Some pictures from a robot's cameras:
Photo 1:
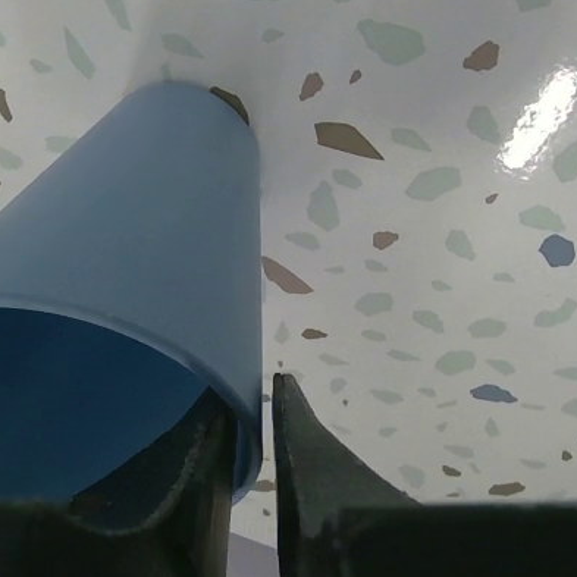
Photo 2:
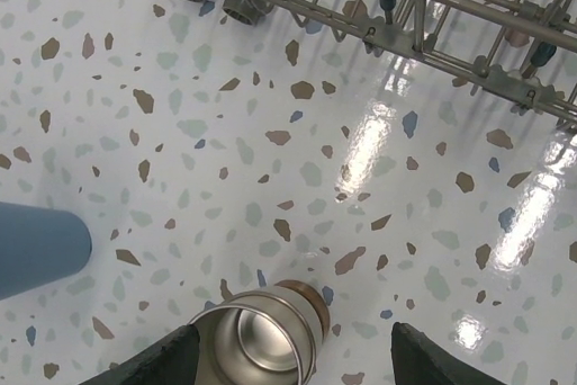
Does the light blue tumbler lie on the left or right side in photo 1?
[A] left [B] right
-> A
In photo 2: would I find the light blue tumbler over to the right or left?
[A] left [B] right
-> A
